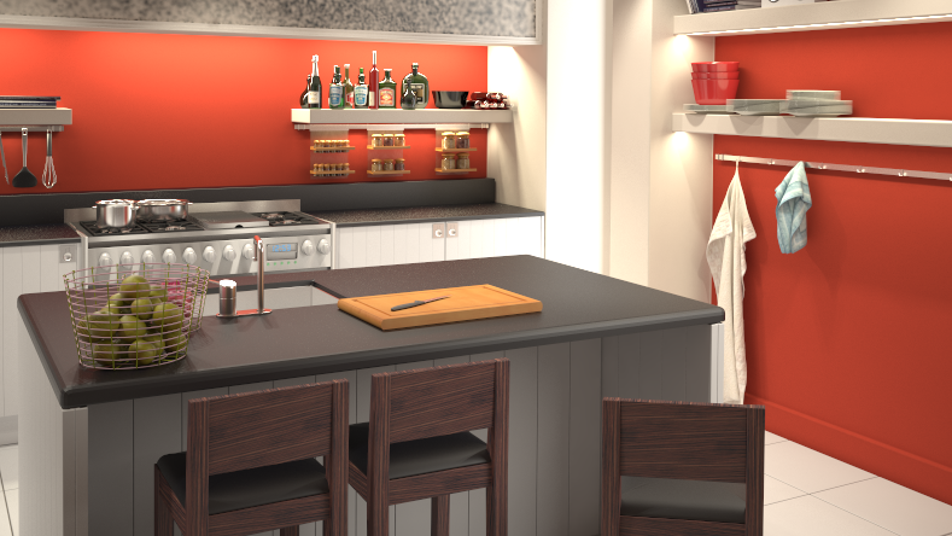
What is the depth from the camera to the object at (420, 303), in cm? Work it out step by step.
Edge pixels: (390, 310), (449, 296)
True size across the view ≈ 19.8 cm
Size in pixels = √((449 − 390)² + (310 − 296)²) = 61 px
Focal length ≈ 1070 px
Distance from the camera = focal length × true size ÷ size in pixels = 1070 × 19.8 ÷ 61 = 347.3 cm
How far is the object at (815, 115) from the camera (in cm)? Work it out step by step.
Edge pixels: (780, 115), (850, 115)
True size across the view ≈ 33.3 cm
Size in pixels = 850 − 780 = 70 px
Distance from the camera = focal length × true size ÷ size in pixels = 1070 × 33.3 ÷ 70 = 509.0 cm
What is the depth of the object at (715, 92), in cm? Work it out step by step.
Edge pixels: (691, 83), (738, 84)
True size across the view ≈ 25.3 cm
Size in pixels = √((738 − 691)² + (84 − 83)²) = 47 px
Distance from the camera = focal length × true size ÷ size in pixels = 1070 × 25.3 ÷ 47 = 576.0 cm
